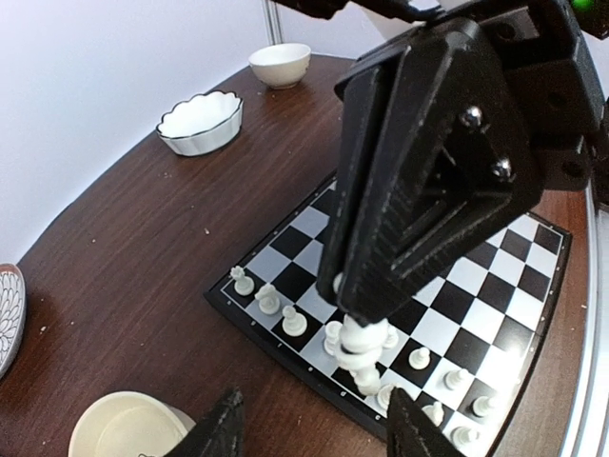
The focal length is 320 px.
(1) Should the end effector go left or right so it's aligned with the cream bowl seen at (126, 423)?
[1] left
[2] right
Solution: 1
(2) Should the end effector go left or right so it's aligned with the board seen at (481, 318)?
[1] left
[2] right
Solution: 2
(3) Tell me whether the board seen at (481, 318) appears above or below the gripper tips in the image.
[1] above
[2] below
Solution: 1
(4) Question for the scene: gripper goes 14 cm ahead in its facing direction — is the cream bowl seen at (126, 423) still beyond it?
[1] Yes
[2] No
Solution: 2
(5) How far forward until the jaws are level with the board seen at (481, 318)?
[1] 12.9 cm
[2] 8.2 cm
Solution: 1
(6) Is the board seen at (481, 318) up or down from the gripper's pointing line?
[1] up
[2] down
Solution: 2
